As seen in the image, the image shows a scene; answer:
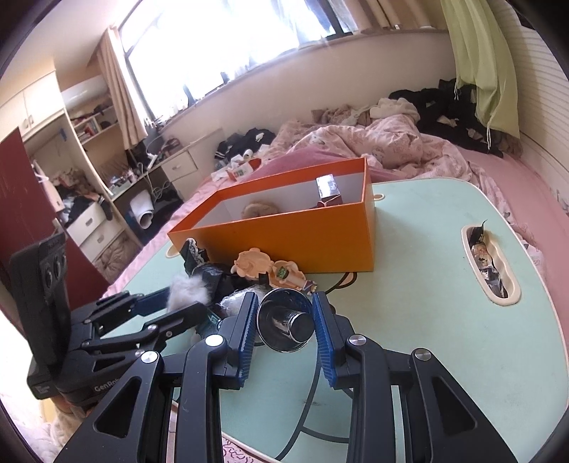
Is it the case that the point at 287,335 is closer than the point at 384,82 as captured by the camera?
Yes

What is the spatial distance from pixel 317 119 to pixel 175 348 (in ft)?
4.282

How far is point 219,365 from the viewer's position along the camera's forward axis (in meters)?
0.067

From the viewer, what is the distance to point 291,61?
3.312 ft

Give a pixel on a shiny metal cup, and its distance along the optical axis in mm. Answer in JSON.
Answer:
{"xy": [288, 321], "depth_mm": 101}

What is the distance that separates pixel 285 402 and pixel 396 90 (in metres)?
1.403

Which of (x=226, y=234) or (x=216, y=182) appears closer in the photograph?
(x=226, y=234)

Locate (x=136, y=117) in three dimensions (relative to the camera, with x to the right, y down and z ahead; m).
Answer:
(-1.356, -1.143, 1.422)

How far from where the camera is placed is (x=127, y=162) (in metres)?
1.769

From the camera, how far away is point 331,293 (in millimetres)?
179

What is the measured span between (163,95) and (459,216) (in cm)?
235.8

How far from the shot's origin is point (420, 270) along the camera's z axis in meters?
0.161

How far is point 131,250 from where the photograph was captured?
1696mm

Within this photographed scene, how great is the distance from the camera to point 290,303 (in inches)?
4.43

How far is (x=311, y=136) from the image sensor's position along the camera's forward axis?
2.124 ft

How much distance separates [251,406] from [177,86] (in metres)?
2.212

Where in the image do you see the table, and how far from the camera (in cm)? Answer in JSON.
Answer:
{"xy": [445, 321], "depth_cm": 11.6}

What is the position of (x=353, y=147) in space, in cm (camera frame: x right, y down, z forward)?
(21.7, -30.2, 62.7)

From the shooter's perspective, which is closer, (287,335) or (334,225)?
(287,335)
